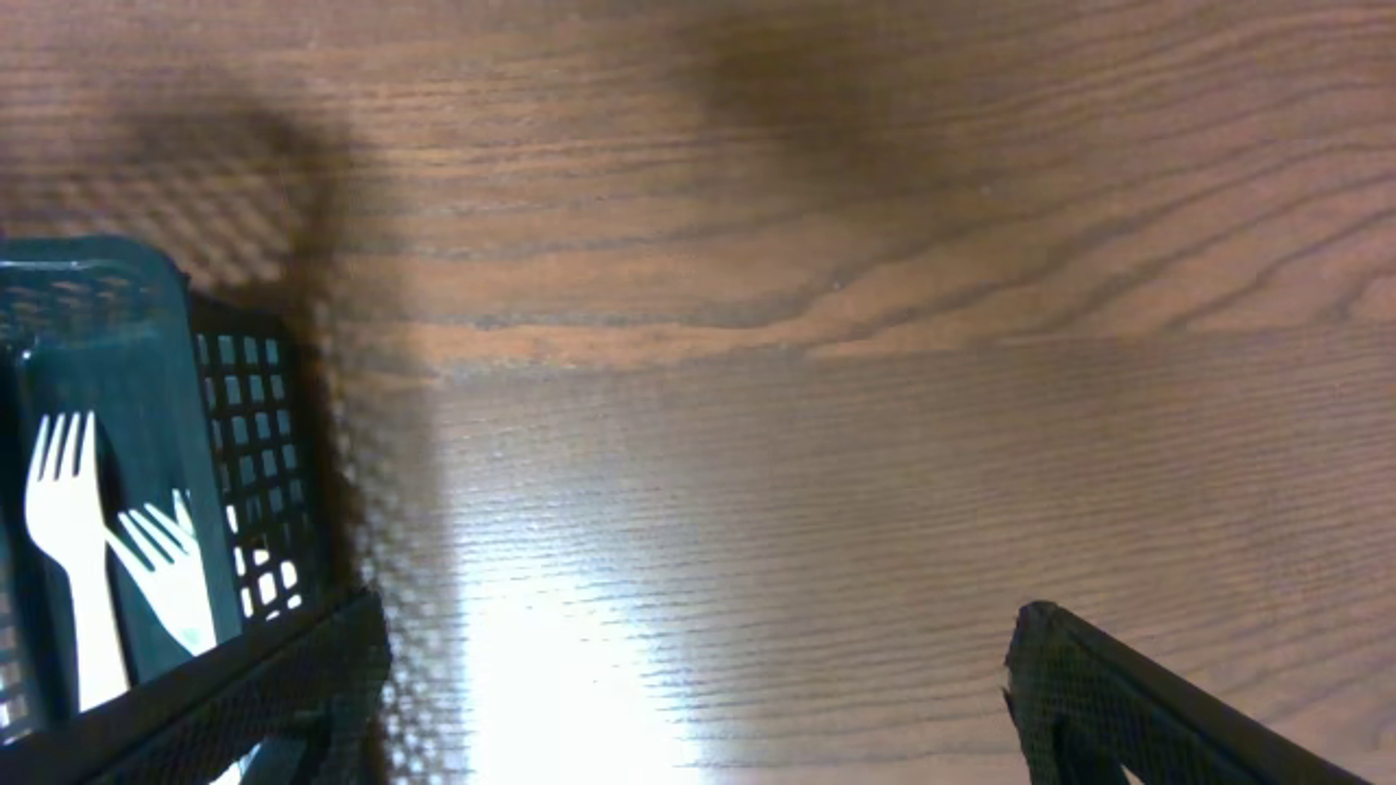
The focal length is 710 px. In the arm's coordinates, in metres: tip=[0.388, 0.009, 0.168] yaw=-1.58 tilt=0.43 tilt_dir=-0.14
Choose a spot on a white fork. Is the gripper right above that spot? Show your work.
White fork: at (66, 520)
Going straight down, the gripper lands at: (665, 477)
Gap right in the picture ≈ -0.215 m
Gap up in the picture ≈ -0.015 m
Picture right, in the arm's axes = (cos(yaw), sin(yaw)) = (cos(-1.58), sin(-1.58)) = (-0.009, -1.000)
Picture up, in the arm's axes = (-sin(yaw), cos(yaw)) = (1.000, -0.009)
Move = gap right × picture right + gap up × picture up = -0.215 × (-0.009, -1.000) + (-0.015) × (1.000, -0.009) = (-0.013, 0.215) m
New position = tip + move = (0.388, 0.009) + (-0.013, 0.215) = (0.375, 0.224) m
Length of the move = √((-0.013)² + 0.215²) = 0.215 m
Lined up (within 0.02 m)? 0.215 ≥ 0.02, so no
